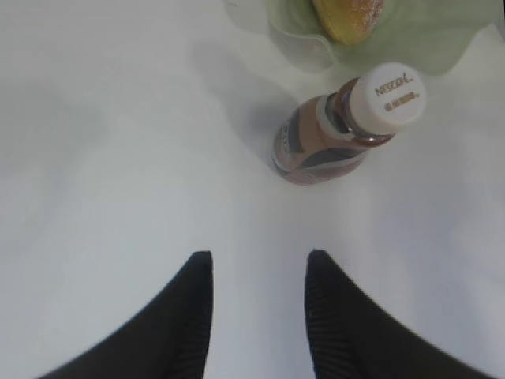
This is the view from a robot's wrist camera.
Which way is the bread at pixel column 347, row 12 from the hand, and how far along each of the hand's axes, in m? Answer in JSON. Use signs: + is right and down and forward.
Answer: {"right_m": 0.071, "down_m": -0.083, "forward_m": 0.234}
Which way is the coffee at pixel column 331, row 142 from the hand, and how far along each of the hand's axes, in m? Answer in JSON. Use signs: + is right and down and forward.
Answer: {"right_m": 0.043, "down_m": -0.010, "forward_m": 0.119}
